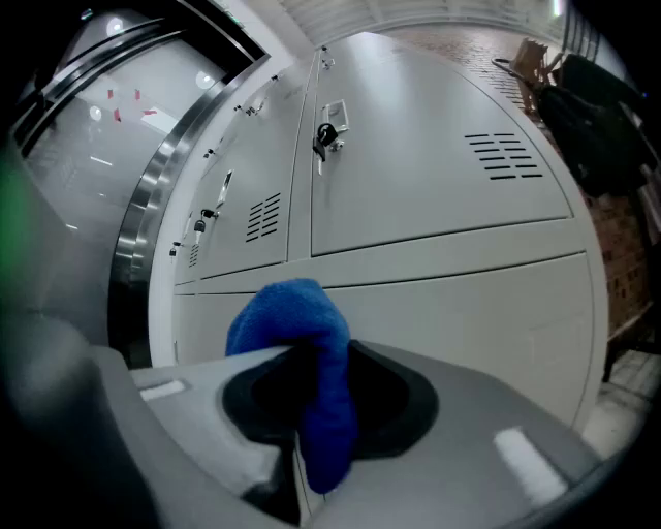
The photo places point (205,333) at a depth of 23.0 cm.
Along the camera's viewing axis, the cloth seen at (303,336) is 8.6 cm out.
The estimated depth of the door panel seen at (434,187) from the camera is 10.9 cm.
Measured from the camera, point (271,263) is 17.4 cm away.
